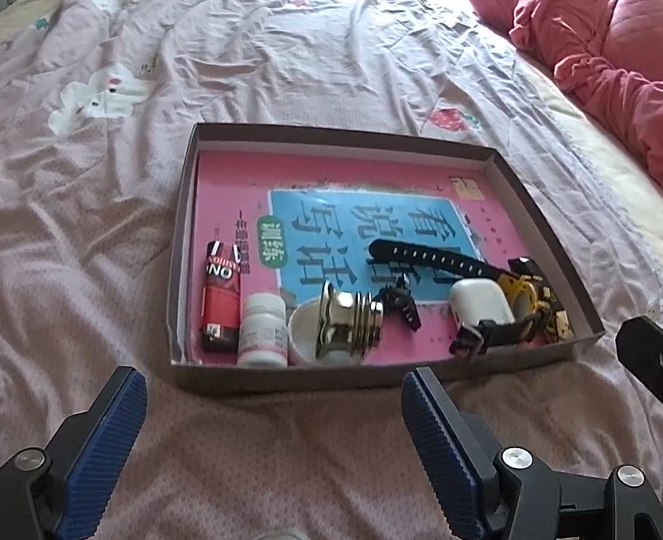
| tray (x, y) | column 490, row 218 |
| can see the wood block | nope |
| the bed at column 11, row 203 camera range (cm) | 26.4 |
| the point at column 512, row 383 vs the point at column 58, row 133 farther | point at column 58, row 133 |
